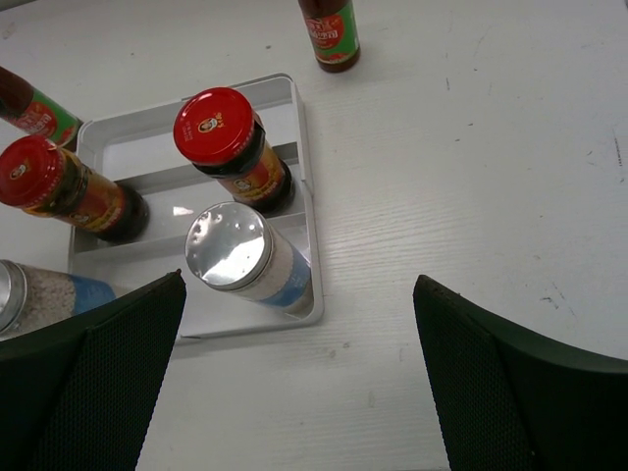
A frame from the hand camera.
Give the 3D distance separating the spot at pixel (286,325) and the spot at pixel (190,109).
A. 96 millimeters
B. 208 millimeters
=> B
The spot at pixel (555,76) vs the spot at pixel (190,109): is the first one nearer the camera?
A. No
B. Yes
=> A
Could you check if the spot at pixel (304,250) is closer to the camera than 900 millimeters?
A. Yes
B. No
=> A
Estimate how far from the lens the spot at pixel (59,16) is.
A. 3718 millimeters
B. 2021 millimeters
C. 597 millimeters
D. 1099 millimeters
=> C
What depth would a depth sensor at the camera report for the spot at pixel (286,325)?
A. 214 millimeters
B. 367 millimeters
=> B
